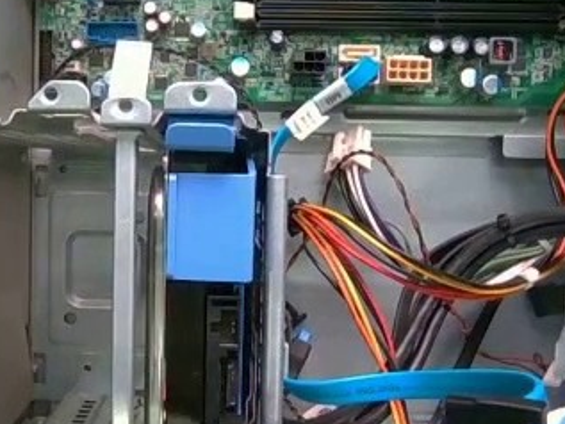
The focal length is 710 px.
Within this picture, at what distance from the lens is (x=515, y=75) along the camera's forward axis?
32.2cm

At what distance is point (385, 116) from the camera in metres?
0.324

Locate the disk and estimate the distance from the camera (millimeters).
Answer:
(207, 230), 172 millimeters

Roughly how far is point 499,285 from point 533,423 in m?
0.151

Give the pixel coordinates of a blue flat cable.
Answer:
(410,387)

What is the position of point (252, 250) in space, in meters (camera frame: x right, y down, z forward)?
(-0.008, 0.009, 0.174)

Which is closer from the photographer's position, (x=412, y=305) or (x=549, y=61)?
(x=412, y=305)

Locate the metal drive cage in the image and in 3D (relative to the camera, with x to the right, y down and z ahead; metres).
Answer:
[75,307], at (-0.097, 0.045, 0.322)

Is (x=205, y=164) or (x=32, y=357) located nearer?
(x=205, y=164)

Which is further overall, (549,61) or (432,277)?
(549,61)

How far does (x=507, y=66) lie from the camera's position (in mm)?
320

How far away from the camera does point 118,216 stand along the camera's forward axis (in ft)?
0.568

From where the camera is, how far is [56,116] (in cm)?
17.6

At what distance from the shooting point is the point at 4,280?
0.273 meters

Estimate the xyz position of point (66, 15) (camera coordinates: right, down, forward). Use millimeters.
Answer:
(-96, -88, 302)

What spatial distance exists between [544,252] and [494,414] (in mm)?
192

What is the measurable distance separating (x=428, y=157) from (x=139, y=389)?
0.196 metres

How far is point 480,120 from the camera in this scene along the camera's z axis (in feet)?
1.084

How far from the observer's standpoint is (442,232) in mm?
335

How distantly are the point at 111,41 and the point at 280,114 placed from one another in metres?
0.082
